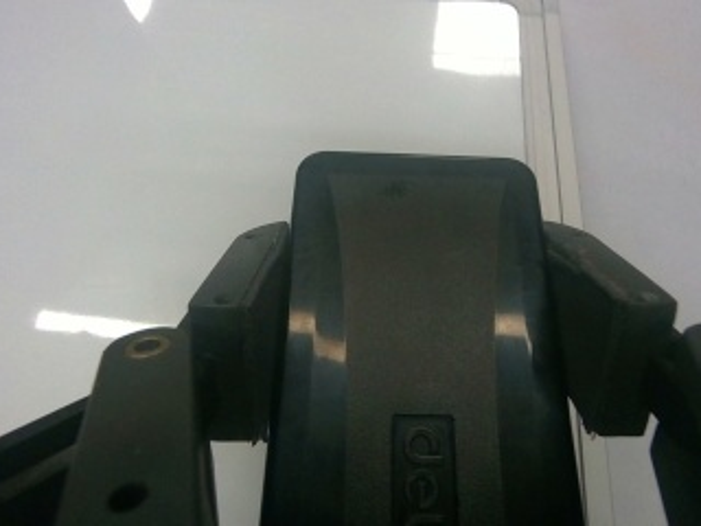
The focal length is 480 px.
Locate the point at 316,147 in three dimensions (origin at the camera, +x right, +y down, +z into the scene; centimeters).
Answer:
(-1.2, -4.3, 17.8)

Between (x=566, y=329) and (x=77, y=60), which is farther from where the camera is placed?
(x=77, y=60)

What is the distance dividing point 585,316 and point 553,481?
0.025m

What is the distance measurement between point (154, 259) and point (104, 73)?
93 mm

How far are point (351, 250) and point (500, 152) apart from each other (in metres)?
0.111

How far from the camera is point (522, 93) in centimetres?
18.0

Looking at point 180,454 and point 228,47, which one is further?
point 228,47

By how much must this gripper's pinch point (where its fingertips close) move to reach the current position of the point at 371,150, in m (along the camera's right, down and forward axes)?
(-0.007, -0.048, 0.064)

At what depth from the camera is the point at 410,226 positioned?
0.284 ft

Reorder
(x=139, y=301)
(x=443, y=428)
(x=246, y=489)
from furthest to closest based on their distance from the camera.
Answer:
(x=139, y=301) → (x=246, y=489) → (x=443, y=428)

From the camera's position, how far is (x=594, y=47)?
0.667 feet

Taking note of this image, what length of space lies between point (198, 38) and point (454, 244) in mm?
175

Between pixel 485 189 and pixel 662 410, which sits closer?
pixel 662 410

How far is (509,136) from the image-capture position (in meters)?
0.176

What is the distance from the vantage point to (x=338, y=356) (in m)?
0.077

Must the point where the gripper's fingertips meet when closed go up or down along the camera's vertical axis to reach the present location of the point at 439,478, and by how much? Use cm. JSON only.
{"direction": "down", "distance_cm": 2.5}

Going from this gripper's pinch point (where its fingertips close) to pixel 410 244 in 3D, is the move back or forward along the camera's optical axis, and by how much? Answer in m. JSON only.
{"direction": "back", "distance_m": 0.027}

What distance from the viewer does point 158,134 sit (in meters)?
0.184

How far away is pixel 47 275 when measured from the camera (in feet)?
0.525

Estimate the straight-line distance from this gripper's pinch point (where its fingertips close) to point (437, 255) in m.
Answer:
0.029

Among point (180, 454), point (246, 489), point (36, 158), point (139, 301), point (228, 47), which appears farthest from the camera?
point (228, 47)

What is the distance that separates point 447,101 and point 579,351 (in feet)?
0.440

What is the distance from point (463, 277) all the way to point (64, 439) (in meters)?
0.064

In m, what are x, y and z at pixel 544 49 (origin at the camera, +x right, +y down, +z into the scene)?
(0.079, -0.087, 0.189)

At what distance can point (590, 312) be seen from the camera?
7.2 cm

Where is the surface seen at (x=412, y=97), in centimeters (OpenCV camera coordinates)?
(2.5, -6.5, 18.7)

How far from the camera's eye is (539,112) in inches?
6.86
